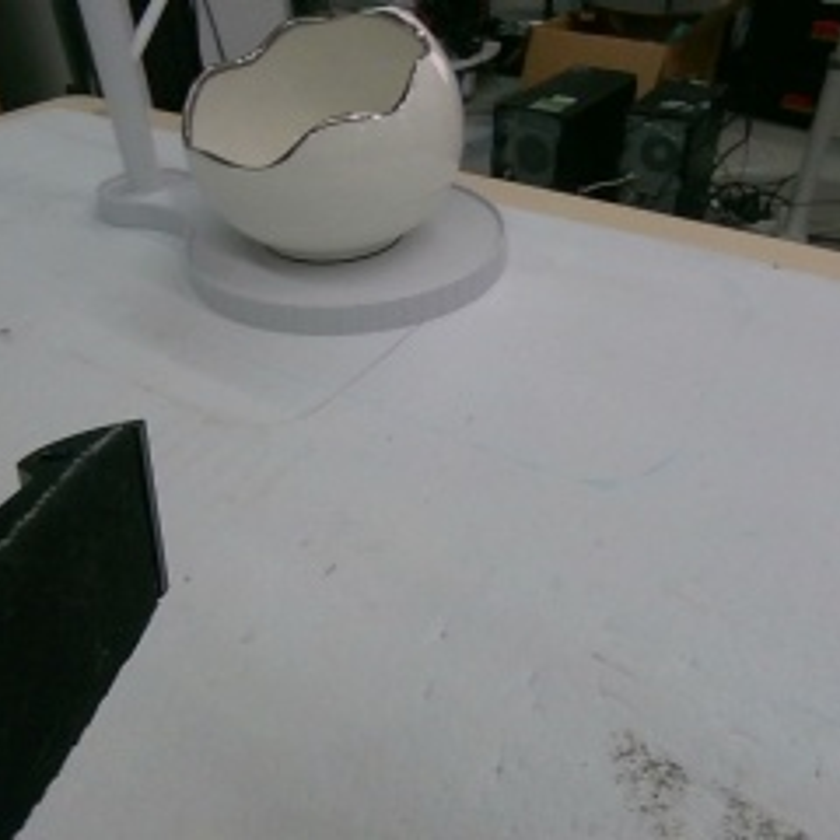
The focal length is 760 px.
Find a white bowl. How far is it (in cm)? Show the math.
Position in the image: (344, 176)
Endpoints: (195, 171), (460, 105)
Size in the image = √((460 - 195)² + (171 - 105)²) = 273 px
Real size ≈ 12.3 cm
Distance = focal length × real size / size in the image = 760 × 12.3 / 273 = 34.2 cm
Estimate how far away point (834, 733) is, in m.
0.197
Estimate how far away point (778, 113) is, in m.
2.418
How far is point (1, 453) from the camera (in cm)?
28.8
